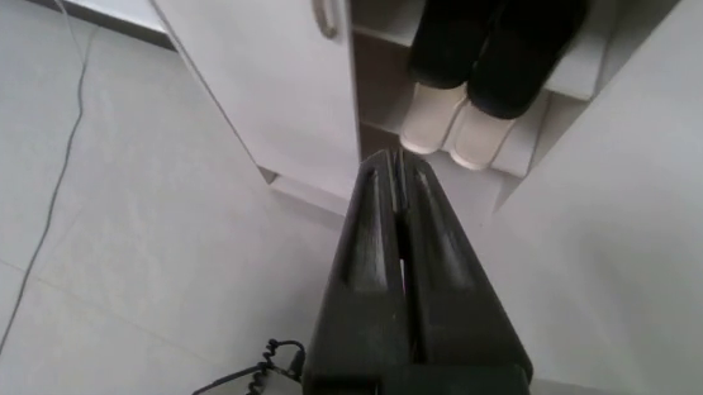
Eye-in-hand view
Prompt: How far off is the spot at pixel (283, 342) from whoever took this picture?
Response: approx. 0.981 meters

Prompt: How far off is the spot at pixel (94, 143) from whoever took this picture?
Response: approx. 1.211 meters

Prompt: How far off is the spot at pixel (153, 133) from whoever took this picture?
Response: approx. 1.191 meters

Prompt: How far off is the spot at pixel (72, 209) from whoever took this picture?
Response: approx. 1.162 meters

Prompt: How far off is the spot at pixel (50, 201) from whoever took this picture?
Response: approx. 1.180 meters

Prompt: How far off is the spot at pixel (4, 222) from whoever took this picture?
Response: approx. 1.187 meters

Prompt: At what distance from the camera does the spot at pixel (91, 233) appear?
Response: approx. 1.135 meters

